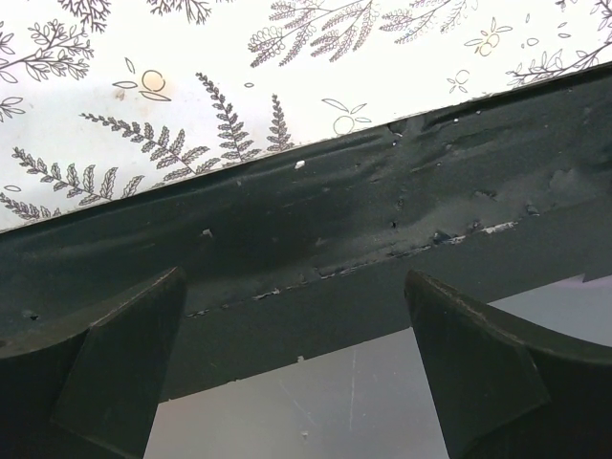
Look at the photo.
What depth does the camera see the point at (230,100) at? -> That's 139 millimetres.
Tell me which of the counter at pixel (288,57) and the point at (450,257) is more distant from the lens. -> the point at (450,257)
Tell me if the point at (475,32) is nearer to the camera than 80 millimetres. -> no
the point at (128,356) further than 50 millimetres from cam -> yes
